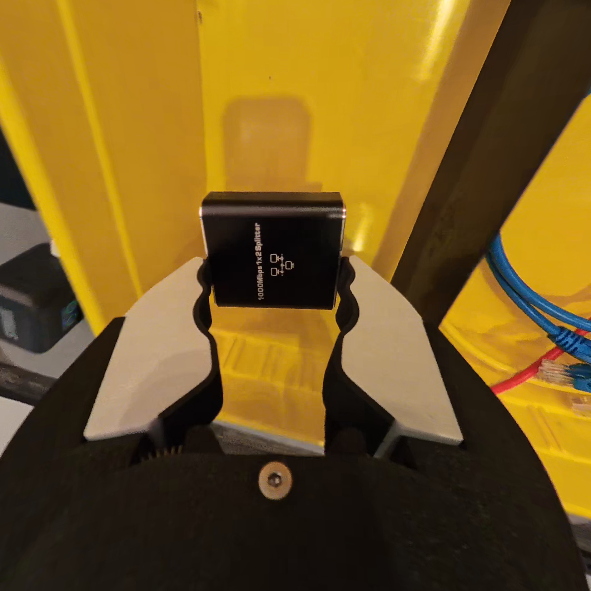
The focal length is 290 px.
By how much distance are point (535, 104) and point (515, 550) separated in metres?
0.109

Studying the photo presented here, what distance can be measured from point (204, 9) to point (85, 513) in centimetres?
18.4

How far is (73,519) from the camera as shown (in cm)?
4.5

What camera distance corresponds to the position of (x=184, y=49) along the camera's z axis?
122mm

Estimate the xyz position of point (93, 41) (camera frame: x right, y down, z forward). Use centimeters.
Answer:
(-6.4, -8.0, 8.1)

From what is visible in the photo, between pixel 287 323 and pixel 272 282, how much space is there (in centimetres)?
7.9

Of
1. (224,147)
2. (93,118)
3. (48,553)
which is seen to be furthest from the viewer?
(224,147)

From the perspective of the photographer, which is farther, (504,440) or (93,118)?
(93,118)

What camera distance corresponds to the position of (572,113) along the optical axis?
7.3 cm

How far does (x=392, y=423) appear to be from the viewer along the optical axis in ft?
0.216

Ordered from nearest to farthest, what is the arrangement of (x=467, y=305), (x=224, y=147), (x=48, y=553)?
1. (x=48, y=553)
2. (x=224, y=147)
3. (x=467, y=305)

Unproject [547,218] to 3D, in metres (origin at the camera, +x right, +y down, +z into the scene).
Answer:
(0.135, -0.042, 0.163)

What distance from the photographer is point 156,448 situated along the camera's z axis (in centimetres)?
6.4

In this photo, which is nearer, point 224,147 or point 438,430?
point 438,430

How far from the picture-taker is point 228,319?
19.8 centimetres

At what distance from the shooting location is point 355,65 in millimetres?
129

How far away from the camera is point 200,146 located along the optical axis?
0.515 feet

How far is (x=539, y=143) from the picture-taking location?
0.082m

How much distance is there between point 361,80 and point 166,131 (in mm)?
95

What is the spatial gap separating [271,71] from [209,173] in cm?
6.6

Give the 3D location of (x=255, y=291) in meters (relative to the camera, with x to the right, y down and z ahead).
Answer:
(-0.019, -0.003, 0.131)

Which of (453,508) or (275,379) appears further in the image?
(275,379)

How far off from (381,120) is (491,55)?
0.152 feet
